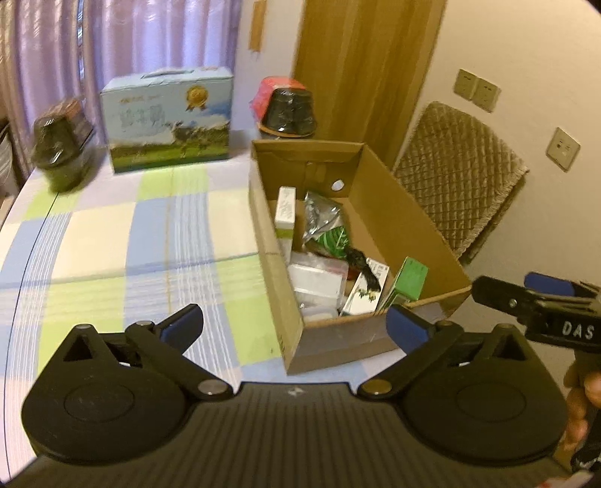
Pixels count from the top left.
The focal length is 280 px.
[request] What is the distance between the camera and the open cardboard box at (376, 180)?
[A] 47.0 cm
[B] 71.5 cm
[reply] [A] 47.0 cm
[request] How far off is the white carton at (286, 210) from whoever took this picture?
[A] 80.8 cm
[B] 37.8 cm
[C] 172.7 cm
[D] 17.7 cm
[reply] [B] 37.8 cm
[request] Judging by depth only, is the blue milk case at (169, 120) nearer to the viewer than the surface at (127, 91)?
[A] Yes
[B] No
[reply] [B] No
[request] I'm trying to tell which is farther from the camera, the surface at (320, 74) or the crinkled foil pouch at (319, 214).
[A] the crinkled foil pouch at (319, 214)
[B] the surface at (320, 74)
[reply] [B] the surface at (320, 74)
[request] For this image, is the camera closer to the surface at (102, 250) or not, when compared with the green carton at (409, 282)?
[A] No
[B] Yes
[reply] [A] No
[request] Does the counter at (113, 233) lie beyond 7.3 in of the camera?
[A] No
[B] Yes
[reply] [B] Yes
